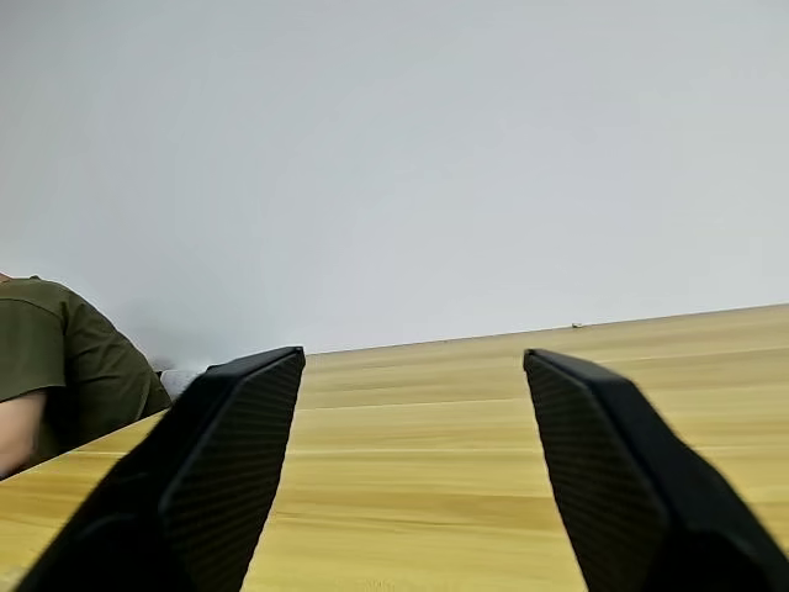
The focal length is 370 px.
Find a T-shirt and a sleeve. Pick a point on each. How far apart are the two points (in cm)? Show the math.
T-shirt: at (62, 348), depth: about 63.6 cm
Sleeve: at (31, 332), depth: about 59.2 cm
Offset in the image plane: about 3.1 cm
Depth offset = 63.6 - 59.2 = 4.4 cm
Total distance = sqrt(offset in the image plane^2 + depth offset^2) = sqrt(3.1^2 + 4.4^2) = 5.4 cm
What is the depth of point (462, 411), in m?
0.42
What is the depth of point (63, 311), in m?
0.65
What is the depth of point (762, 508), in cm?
22.6
